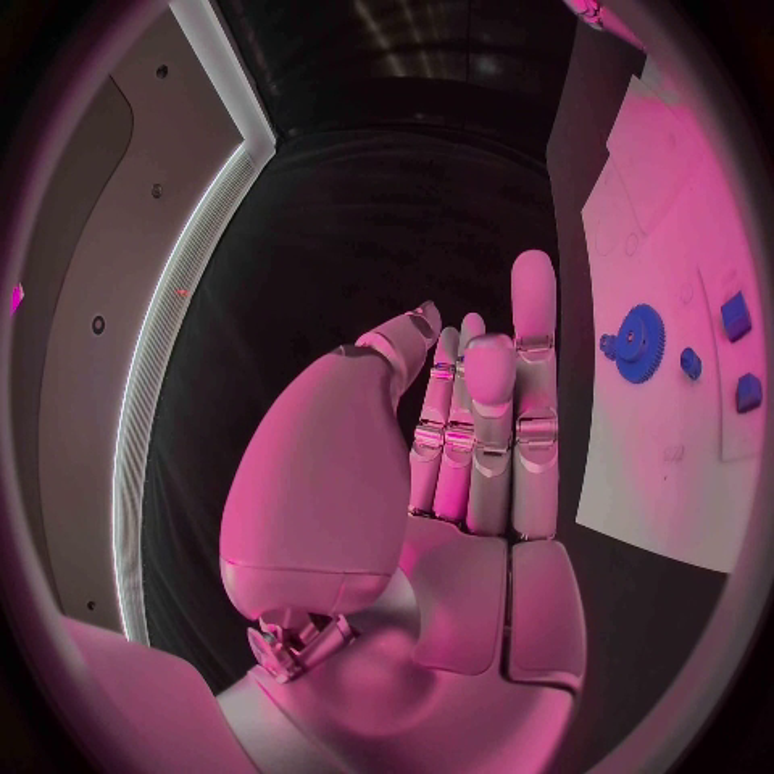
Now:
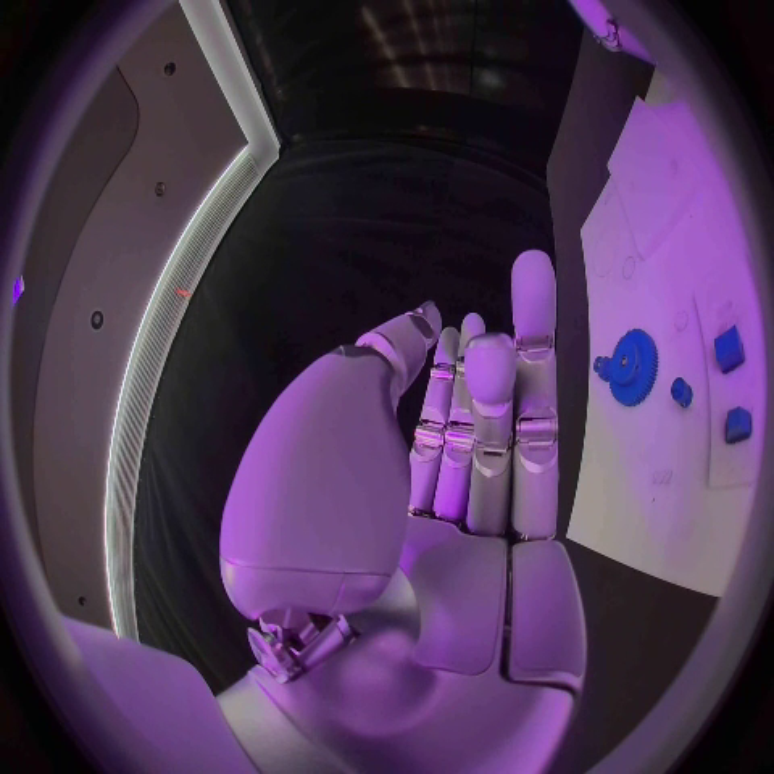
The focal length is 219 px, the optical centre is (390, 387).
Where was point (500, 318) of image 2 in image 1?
[503, 302]
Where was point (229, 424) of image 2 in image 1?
[234, 421]
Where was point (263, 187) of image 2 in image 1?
[260, 183]
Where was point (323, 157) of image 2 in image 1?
[319, 149]
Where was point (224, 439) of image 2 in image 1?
[229, 436]
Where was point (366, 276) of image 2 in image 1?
[367, 266]
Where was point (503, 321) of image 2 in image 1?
[506, 305]
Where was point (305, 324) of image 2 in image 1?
[307, 317]
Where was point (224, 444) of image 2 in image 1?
[229, 441]
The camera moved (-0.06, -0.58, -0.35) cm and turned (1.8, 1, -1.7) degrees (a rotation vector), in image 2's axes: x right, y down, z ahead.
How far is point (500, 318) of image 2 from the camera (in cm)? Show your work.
Same point in image 1: (503, 302)
Lens distortion: too large to triangulate
Depth ≈ 53.3 cm
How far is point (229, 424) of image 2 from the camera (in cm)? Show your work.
Same point in image 1: (234, 421)
Lens distortion: too large to triangulate
Depth ≈ 70.8 cm
